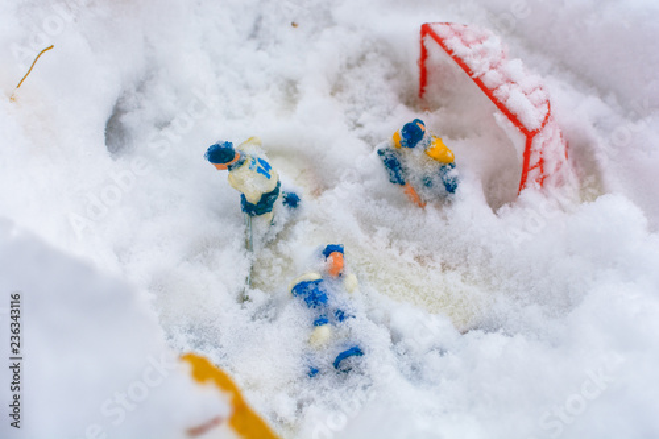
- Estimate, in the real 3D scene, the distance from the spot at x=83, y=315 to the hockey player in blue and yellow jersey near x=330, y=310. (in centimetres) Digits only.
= 9.3
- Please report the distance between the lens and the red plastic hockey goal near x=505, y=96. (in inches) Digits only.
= 12.9
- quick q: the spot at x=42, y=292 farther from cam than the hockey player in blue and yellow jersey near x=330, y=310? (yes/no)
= no
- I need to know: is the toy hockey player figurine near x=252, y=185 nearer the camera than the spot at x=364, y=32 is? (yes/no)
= yes
